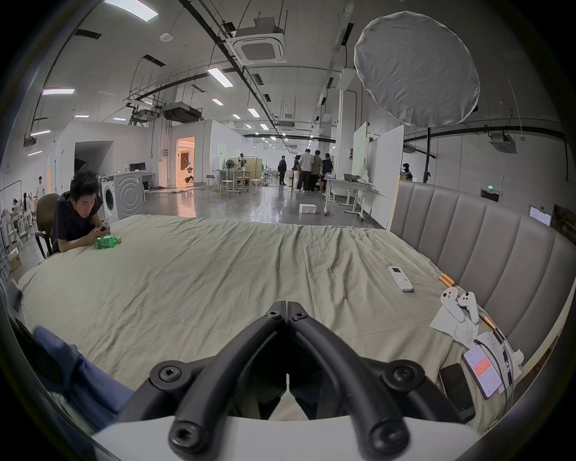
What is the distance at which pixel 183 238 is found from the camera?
702mm

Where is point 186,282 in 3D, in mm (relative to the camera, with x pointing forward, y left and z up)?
(423, 294, -150)

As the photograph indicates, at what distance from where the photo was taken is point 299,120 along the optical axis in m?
6.934

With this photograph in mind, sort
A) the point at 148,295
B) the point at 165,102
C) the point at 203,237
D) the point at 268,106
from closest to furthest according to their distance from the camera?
the point at 148,295
the point at 203,237
the point at 165,102
the point at 268,106

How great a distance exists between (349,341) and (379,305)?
0.159 m

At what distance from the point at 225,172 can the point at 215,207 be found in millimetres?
3106

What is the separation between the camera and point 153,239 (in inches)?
25.97

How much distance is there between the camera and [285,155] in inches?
277.51

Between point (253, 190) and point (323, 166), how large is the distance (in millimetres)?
2920

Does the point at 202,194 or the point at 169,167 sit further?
the point at 169,167

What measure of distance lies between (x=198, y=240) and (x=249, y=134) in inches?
300.28

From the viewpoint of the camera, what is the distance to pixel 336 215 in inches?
137.16

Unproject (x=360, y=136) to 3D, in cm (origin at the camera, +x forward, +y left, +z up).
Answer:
(361.6, -181.2, 235.6)

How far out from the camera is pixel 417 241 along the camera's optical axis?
2.381 feet

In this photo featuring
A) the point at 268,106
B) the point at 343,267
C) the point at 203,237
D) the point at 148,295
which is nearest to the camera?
the point at 148,295

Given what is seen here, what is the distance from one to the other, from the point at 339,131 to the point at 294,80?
117.82 inches

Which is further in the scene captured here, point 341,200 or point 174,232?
point 341,200

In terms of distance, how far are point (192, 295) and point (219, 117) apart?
865.8 cm

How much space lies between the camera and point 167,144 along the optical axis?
5.765m

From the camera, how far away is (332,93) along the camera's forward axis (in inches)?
209.03

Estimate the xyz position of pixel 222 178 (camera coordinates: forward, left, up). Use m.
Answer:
(6.097, 2.563, 2.009)

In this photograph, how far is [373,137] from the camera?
12.201 feet

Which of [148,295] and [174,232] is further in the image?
[174,232]
